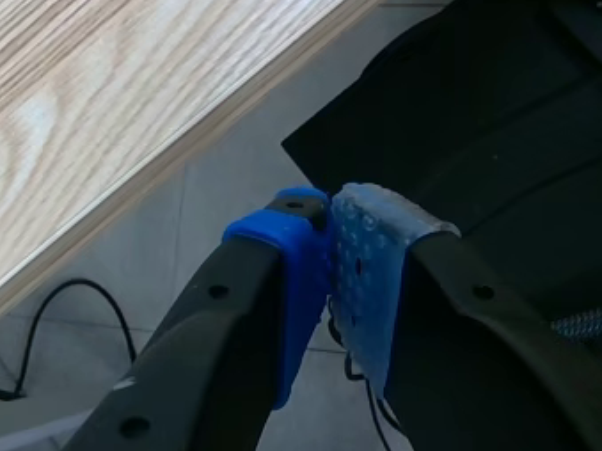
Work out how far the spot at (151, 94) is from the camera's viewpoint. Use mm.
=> 170 mm.
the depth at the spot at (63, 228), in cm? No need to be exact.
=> 17 cm.
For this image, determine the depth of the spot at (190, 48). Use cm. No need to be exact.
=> 17 cm.
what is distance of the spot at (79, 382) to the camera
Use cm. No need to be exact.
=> 94 cm.
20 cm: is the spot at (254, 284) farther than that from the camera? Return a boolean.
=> False
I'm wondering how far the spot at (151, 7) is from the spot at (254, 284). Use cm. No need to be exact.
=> 11 cm.
